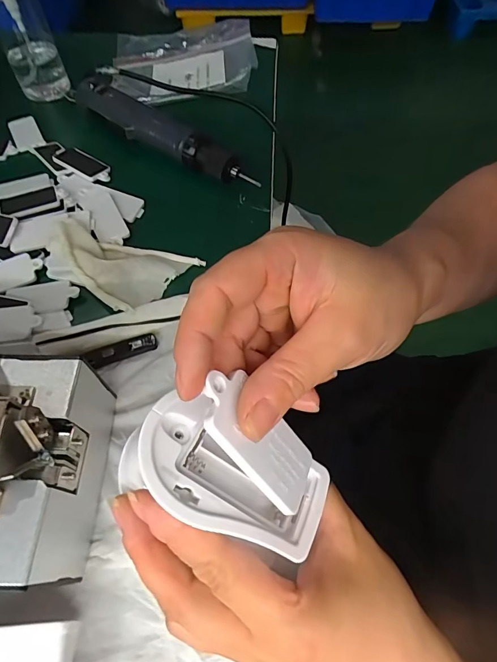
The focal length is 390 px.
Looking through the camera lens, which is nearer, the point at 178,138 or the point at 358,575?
the point at 358,575

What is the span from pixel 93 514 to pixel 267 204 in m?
0.329

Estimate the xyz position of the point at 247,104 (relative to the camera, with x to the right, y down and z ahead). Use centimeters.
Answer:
(-0.2, -28.0, 48.3)

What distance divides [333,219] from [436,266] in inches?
64.03

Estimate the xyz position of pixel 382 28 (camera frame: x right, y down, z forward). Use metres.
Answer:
(0.635, -1.437, 1.849)

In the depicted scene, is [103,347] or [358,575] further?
[103,347]

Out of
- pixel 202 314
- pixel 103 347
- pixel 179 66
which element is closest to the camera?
pixel 202 314

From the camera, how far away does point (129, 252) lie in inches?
15.10

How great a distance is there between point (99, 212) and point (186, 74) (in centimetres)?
26.0

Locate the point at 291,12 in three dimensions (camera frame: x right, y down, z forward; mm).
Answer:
(207, -1544, 1891)

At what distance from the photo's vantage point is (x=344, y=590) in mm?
168

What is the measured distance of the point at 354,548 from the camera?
0.602ft

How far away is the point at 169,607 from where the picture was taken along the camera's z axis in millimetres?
164

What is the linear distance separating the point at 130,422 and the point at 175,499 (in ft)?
0.540

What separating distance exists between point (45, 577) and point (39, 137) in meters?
0.469

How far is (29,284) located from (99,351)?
11.0cm

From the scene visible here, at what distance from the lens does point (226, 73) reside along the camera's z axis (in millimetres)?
500

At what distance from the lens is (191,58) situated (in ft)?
1.775

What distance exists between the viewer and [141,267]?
36.3cm

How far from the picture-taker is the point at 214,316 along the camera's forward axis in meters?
0.154

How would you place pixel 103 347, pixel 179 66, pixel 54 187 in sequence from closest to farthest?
pixel 103 347 → pixel 54 187 → pixel 179 66

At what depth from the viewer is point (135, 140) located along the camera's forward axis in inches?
17.83

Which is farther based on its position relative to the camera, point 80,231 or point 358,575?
point 80,231
